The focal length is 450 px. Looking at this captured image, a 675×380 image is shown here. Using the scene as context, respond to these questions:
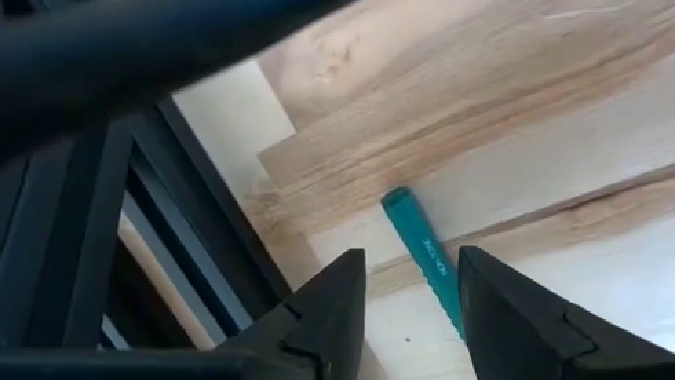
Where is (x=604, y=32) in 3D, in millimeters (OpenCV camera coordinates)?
(51, -30, 81)

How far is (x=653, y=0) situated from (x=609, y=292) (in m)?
0.07

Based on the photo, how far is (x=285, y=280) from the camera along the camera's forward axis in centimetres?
13.7

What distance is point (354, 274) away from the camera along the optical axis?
89 mm

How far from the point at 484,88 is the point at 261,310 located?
87 mm

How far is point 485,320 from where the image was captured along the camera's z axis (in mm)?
84

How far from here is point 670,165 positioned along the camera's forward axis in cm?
8.7

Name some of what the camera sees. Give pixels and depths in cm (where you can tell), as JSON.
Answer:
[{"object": "teal pen", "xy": [415, 243], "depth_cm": 11.2}, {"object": "black frame rail", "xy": [137, 215]}]

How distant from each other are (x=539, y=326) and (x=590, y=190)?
0.148 feet

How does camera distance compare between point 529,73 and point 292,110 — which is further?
point 292,110

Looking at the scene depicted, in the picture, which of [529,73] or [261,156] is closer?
[529,73]

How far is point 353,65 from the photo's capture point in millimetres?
102

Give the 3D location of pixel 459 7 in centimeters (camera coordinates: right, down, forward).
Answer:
(2.5, -3.7, 8.9)

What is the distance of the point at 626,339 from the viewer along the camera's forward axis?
5.9cm

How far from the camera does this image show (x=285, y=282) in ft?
0.45

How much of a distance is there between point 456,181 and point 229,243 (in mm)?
67

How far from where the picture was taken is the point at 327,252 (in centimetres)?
12.8
